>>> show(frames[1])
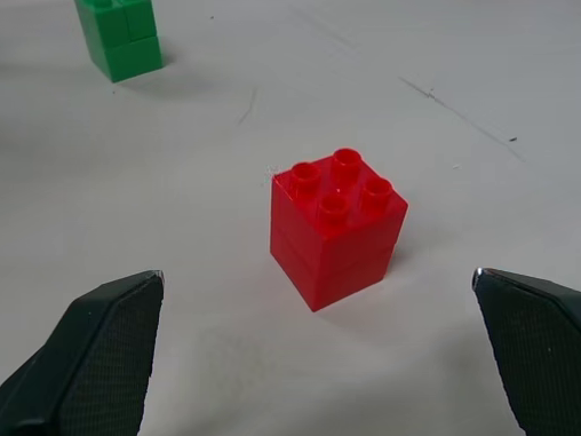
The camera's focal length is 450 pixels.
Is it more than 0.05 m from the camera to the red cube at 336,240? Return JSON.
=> {"result": true}
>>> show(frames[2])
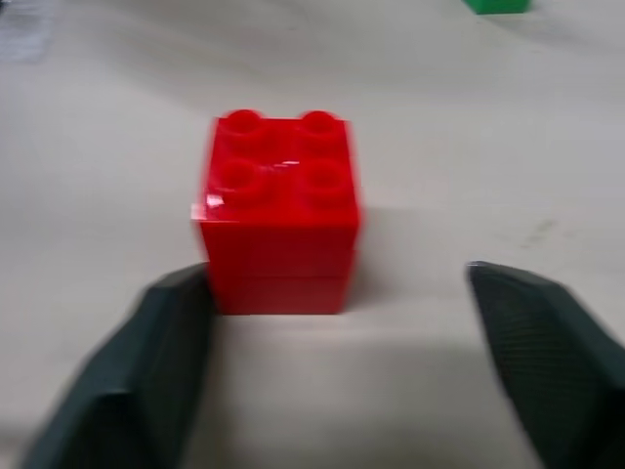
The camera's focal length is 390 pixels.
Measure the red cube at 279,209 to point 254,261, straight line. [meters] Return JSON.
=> {"result_m": 0.013}
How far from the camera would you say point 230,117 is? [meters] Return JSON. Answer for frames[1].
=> {"result_m": 0.220}
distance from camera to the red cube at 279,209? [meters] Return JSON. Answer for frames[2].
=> {"result_m": 0.074}
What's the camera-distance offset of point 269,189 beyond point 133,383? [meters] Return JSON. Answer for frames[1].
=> {"result_m": 0.104}
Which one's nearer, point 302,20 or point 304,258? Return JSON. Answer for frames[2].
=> {"result": "point 304,258"}
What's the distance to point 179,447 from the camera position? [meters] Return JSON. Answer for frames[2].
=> {"result_m": 0.070}
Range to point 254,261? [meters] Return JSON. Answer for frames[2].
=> {"result_m": 0.079}
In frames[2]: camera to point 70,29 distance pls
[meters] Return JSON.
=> {"result_m": 0.177}
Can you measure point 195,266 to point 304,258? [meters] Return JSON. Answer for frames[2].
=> {"result_m": 0.029}
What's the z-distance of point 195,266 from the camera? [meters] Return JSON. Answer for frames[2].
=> {"result_m": 0.092}
